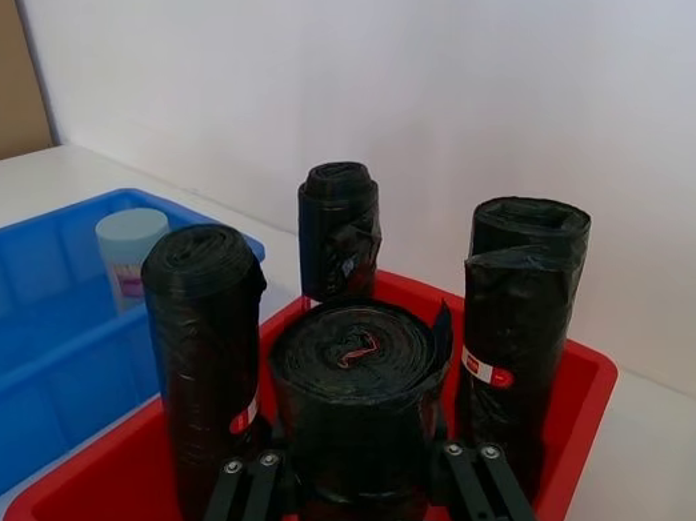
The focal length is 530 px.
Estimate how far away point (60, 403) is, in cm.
28.7
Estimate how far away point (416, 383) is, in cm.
12.6
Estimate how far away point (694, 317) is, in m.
0.337
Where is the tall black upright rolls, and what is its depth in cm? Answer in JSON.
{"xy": [202, 329], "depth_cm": 18.1}
